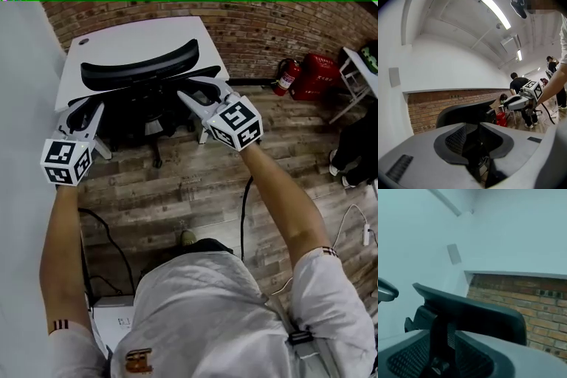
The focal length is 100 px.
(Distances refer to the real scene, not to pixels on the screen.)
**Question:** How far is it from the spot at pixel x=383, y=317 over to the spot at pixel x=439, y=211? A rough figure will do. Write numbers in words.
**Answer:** One hundred twenty-nine centimetres

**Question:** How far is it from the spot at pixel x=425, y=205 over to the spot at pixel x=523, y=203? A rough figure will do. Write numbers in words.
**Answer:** One hundred thirteen centimetres

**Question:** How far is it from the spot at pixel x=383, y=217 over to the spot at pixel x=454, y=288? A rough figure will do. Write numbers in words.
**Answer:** Ninety-nine centimetres

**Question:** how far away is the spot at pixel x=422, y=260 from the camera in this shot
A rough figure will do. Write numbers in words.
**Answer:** Ninety centimetres

